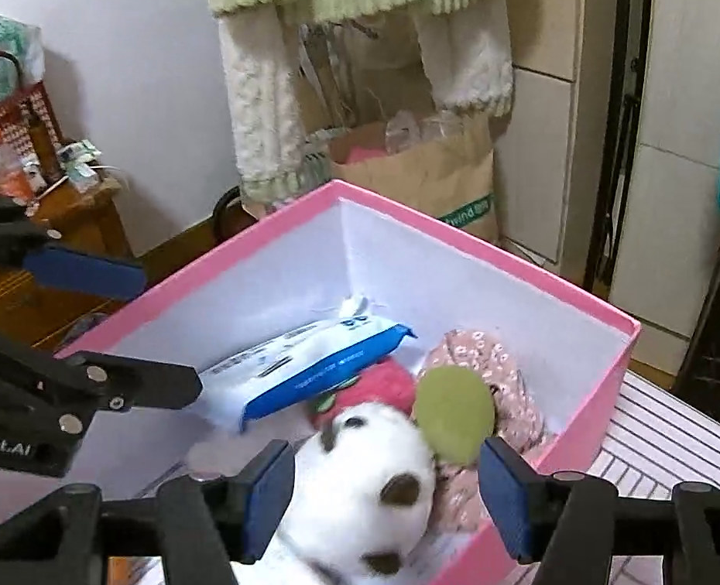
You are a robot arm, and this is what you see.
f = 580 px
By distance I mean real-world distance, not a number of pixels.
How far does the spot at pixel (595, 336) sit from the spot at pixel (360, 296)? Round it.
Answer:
18 cm
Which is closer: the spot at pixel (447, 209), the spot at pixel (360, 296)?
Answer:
the spot at pixel (360, 296)
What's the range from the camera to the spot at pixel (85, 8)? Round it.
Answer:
105 cm
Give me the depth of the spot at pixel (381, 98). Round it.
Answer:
127 cm
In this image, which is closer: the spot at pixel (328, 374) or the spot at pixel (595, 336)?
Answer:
the spot at pixel (595, 336)
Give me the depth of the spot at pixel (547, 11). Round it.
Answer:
95 cm
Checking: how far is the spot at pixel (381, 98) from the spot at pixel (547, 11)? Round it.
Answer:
45 cm
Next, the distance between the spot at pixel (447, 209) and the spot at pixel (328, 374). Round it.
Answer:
80 cm
